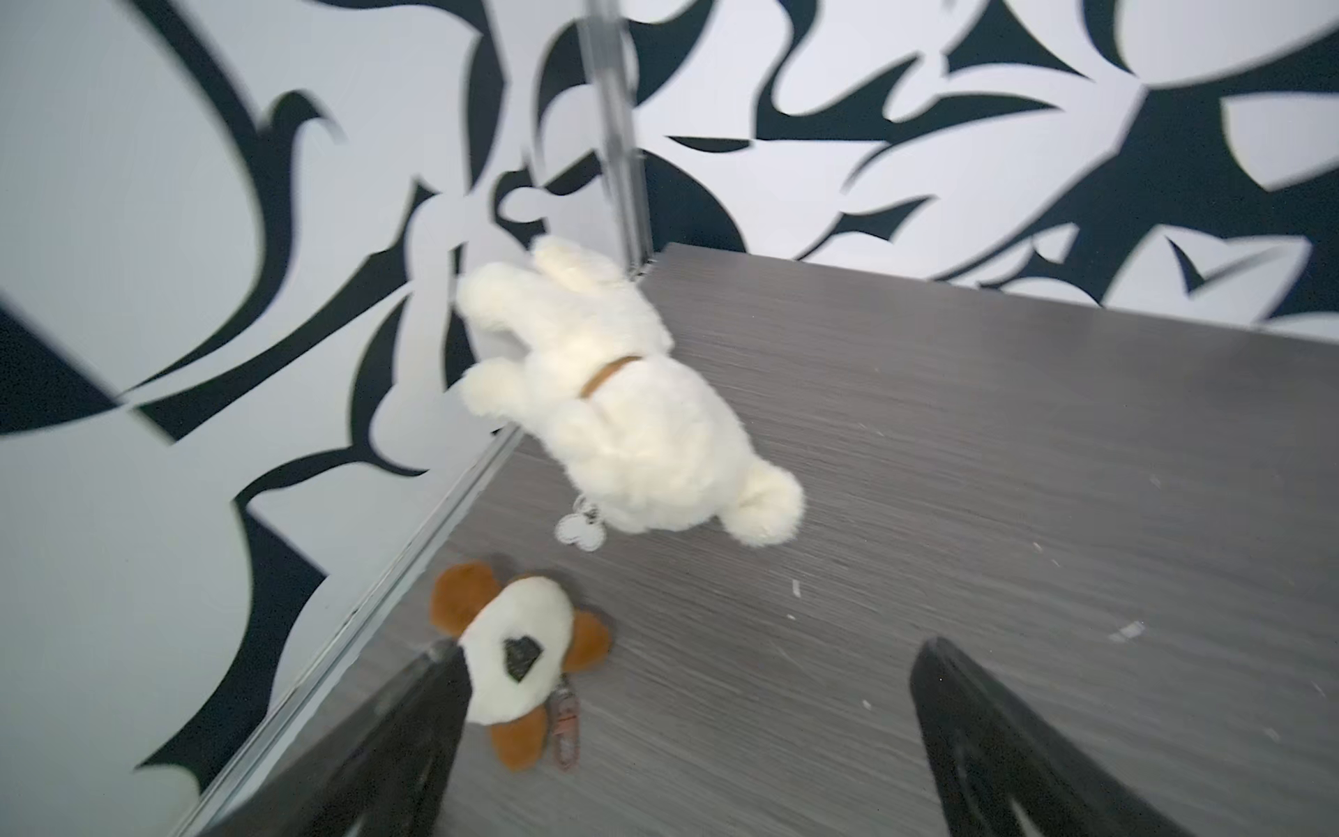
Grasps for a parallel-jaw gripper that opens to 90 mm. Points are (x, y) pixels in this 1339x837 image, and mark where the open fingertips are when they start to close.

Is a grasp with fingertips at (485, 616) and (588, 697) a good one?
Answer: Yes

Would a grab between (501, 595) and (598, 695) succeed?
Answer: Yes

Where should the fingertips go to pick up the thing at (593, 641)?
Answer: [[476, 746], [577, 588]]

